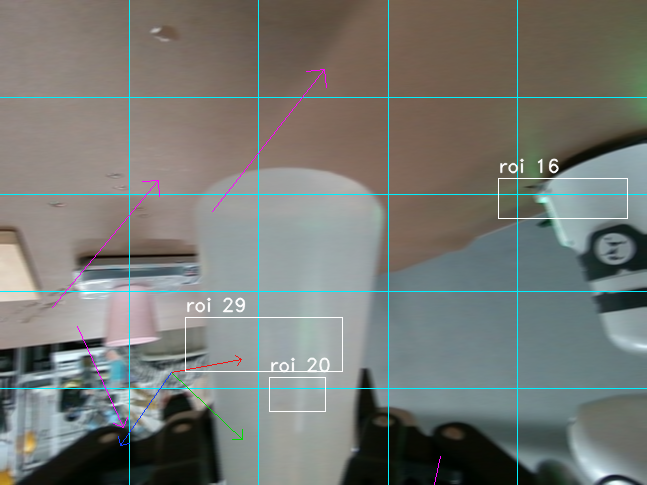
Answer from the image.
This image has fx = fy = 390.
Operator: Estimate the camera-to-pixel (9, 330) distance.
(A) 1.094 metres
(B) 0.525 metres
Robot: A
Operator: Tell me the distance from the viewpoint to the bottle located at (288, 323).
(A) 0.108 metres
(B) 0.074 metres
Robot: A
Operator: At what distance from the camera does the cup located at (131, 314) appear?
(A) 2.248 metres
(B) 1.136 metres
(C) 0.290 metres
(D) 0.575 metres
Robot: D
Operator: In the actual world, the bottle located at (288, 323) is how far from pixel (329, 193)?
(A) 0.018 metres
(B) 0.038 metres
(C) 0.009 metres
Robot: B
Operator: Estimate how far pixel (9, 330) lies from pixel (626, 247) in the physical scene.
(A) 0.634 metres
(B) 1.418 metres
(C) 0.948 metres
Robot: B
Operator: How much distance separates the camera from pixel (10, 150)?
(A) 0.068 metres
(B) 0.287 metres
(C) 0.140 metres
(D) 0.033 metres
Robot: B
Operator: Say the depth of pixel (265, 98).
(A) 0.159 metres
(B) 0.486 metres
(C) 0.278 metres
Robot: C
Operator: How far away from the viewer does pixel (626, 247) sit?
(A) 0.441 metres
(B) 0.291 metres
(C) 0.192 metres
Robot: A
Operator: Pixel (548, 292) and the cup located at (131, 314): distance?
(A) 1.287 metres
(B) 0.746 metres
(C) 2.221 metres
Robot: A
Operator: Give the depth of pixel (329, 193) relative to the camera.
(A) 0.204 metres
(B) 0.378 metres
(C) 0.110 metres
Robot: C
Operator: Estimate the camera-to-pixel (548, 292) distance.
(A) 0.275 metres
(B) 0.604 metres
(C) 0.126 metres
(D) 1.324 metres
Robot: D
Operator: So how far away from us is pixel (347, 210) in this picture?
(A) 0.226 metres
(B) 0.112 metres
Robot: B
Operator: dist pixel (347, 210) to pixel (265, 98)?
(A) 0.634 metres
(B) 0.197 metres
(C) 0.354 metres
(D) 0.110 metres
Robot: B
